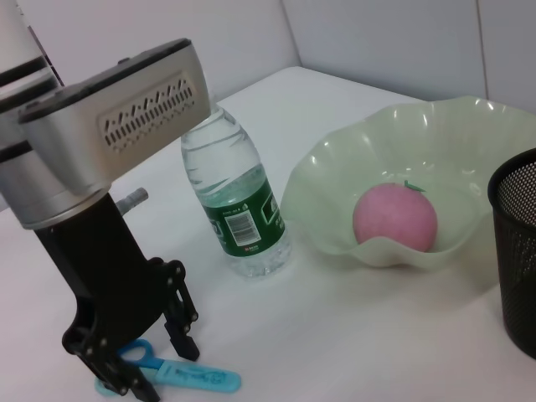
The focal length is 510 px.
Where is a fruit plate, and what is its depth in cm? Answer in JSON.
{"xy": [394, 167], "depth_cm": 49.1}
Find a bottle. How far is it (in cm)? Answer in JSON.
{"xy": [239, 209], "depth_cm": 40.1}
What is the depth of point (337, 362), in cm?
34.4
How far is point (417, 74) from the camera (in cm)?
62.6
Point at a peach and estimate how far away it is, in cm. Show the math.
Location: (394, 219)
Edge pixels: (353, 210), (437, 221)
Span in the image = √((437 − 353)² + (221 − 210)²) = 85 px
Real span ≈ 6.2 cm
Depth = focal length × real span / span in the image = 510 × 6.2 / 85 = 37.2 cm
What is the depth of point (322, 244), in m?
0.38
